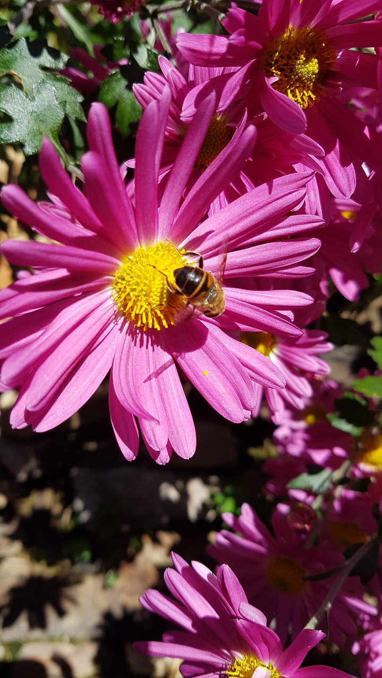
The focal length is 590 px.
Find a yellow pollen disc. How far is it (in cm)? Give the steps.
Pixel: (149, 286)
Endpoints: (143, 329), (157, 242)
Span in pixels = √((157 − 143)² + (329 − 242)²) = 88 px
Real span ≈ 1.9 cm
Depth = focal length × real span ÷ span in pixels = 590 × 1.9 ÷ 88 = 12.7 cm
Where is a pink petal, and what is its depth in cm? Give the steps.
Pixel: (212, 368)
Endpoints: (179, 326), (247, 415)
Span in pixels = √((247 − 179)² + (415 − 326)²) = 112 px
Real span ≈ 2.4 cm
Depth = focal length × real span ÷ span in pixels = 590 × 2.4 ÷ 112 = 12.6 cm
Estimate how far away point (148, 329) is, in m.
0.132
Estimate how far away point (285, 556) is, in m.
0.167
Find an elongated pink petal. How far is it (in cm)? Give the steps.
Pixel: (149, 166)
Endpoints: (142, 244), (166, 86)
Span in pixels = √((166 − 142)² + (244 − 86)²) = 160 px
Real span ≈ 2.9 cm
Depth = focal length × real span ÷ span in pixels = 590 × 2.9 ÷ 160 = 10.7 cm
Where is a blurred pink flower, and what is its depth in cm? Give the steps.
Pixel: (287, 574)
Endpoints: (222, 518), (355, 627)
Span in pixels = √((355 − 222)² + (627 − 518)²) = 172 px
Real span ≈ 4.8 cm
Depth = focal length × real span ÷ span in pixels = 590 × 4.8 ÷ 172 = 16.5 cm
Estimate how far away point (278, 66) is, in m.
0.113
